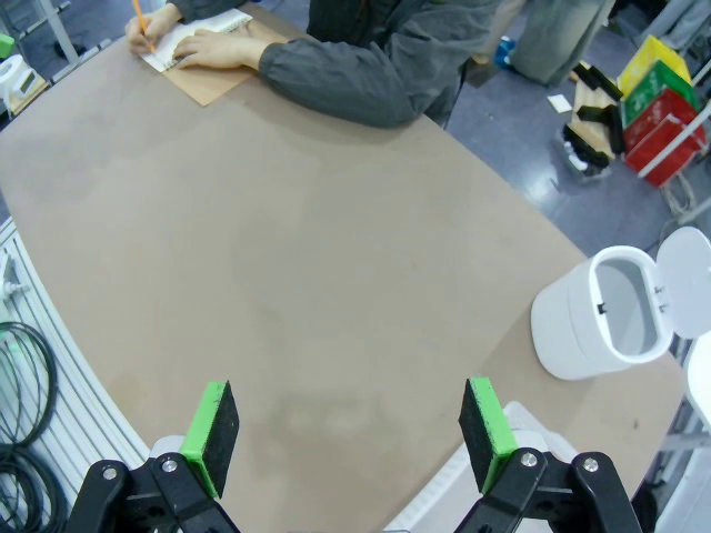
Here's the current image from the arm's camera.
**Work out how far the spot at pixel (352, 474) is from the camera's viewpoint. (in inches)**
16.2 inches.

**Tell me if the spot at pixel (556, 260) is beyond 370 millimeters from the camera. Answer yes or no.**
Yes.

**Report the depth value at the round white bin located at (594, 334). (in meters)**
0.362 meters.

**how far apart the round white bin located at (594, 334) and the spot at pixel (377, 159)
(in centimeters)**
36.3 centimeters.

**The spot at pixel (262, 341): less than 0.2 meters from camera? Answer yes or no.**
No.

